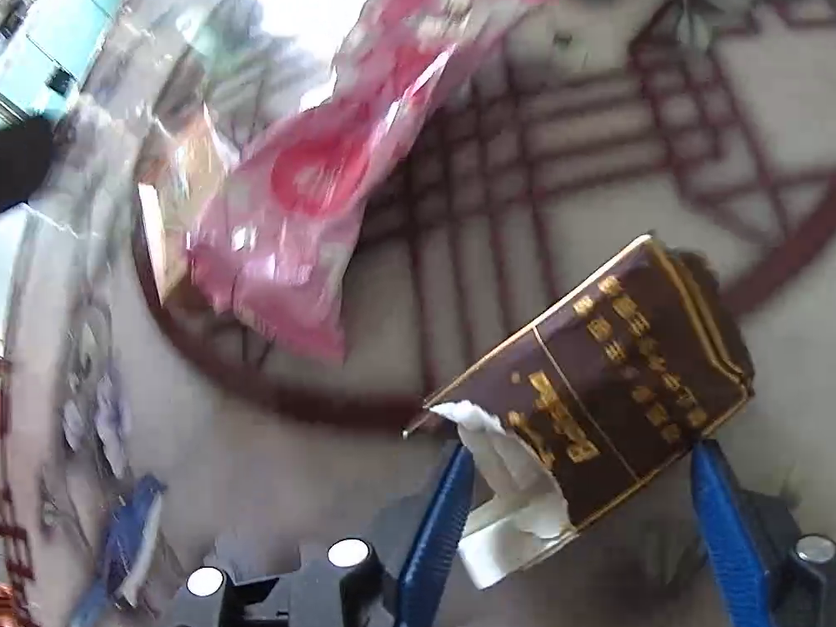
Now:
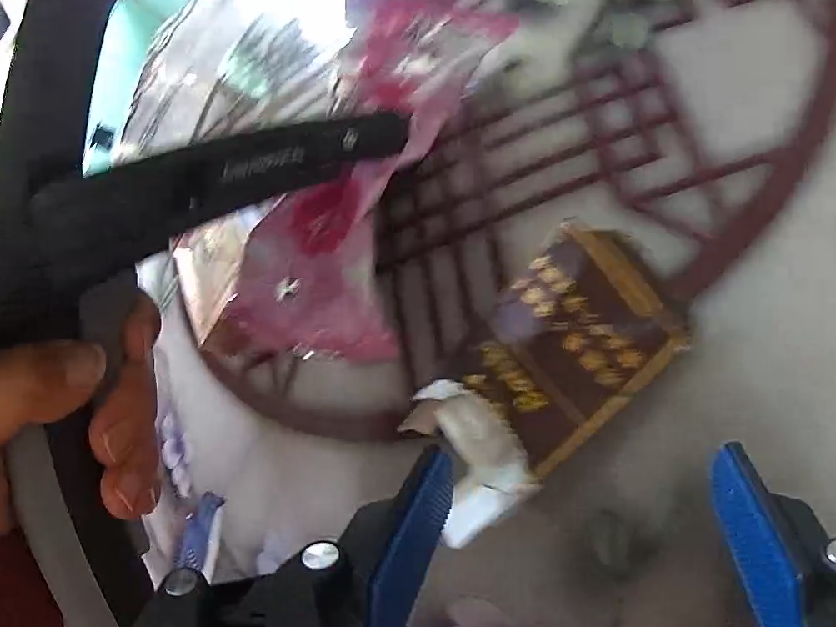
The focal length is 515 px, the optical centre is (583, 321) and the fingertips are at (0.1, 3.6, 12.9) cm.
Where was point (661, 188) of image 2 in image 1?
[725, 188]
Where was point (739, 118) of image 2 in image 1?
[800, 134]
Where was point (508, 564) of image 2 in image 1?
[532, 583]
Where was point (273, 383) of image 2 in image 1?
[243, 353]
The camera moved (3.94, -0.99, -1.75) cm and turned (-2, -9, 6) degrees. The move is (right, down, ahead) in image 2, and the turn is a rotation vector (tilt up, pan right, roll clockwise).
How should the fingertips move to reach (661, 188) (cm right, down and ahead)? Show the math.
In image 1: (725, 188)
Lens distortion: small
Corrected for the turn = (725, 188) rotated by (2, 9, -6) degrees = (802, 141)
Shift in x = 802 - 661 = 141 px
Pixels from centre = 802 - 583 = 219 px
Depth = (focal length * move right - pixels from centre * move ahead) / shift = (515 * 3.94 - 219 * (-1.75)) / 141 = (2029.1 - (-383.25)) / 141 = 2412.35 / 141 = 17.1 cm
Right of the camera ~ 2.7 cm
Down from the camera ~ -4.6 cm
From the fingertips = (right, down, depth) - fingertips = (2.7, -4.6, 17.1) - (0.1, 3.6, 12.9) = (2.6, -8.2, 4.2) cm
Between the fingers? no
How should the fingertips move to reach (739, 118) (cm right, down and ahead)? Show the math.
In image 1: (800, 134)
Lens distortion: too large to triangulate
Depth ~ 16.3 cm
Right of the camera ~ 5.4 cm
Down from the camera ~ -7.1 cm
From the fingertips = (right, down, depth) - fingertips = (5.4, -7.1, 16.3) - (0.1, 3.6, 12.9) = (5.3, -10.7, 3.4) cm
Between the fingers? no
